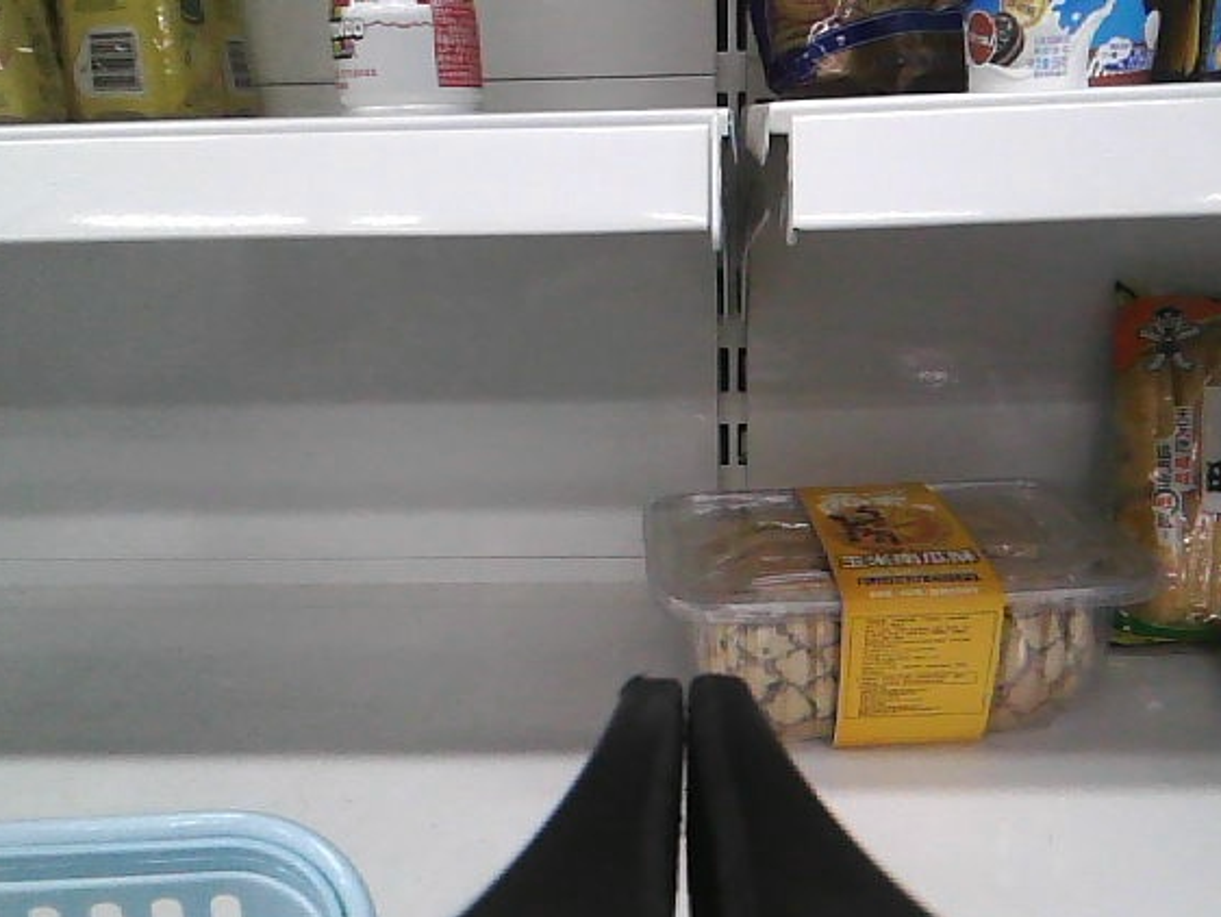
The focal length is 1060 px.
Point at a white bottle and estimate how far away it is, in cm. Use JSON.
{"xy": [405, 53], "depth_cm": 36.8}
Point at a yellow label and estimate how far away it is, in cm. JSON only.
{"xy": [915, 581], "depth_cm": 48.4}
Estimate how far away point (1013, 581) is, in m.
0.487
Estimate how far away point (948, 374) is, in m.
0.658
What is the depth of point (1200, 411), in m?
0.596
